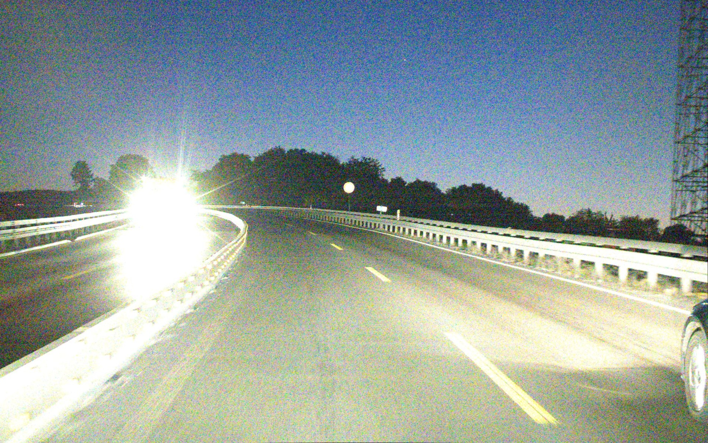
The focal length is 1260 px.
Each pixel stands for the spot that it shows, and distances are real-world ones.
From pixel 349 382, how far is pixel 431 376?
82 centimetres

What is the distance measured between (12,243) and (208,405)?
30.7m

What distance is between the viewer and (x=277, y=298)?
20176mm

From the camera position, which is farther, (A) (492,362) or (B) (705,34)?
(B) (705,34)

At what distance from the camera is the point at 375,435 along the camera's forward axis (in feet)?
27.3

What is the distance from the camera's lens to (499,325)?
1611cm

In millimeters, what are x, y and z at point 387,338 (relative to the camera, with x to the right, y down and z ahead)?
(410, 1364, 14280)

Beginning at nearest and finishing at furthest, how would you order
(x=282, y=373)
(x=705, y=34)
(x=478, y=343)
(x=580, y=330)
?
(x=282, y=373)
(x=478, y=343)
(x=580, y=330)
(x=705, y=34)

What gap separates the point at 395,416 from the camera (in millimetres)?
9064

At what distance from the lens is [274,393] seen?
33.2 feet

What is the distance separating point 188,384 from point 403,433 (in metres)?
2.67

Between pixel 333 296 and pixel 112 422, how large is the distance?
475 inches

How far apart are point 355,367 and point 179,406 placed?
268 centimetres

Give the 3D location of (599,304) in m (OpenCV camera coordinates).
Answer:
(3.89, 1.35, 19.80)

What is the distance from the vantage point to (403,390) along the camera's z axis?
10.4 metres

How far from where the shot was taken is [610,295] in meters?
21.6

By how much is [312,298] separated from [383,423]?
11.4 meters

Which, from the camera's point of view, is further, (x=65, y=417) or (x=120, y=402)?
(x=120, y=402)

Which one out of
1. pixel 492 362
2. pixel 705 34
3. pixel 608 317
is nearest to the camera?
pixel 492 362

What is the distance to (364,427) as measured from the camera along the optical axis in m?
8.59

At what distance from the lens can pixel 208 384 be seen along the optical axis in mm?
10550

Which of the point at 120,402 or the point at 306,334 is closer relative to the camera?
the point at 120,402

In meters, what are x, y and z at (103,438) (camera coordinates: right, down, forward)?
(-1.61, 1.43, 8.19)
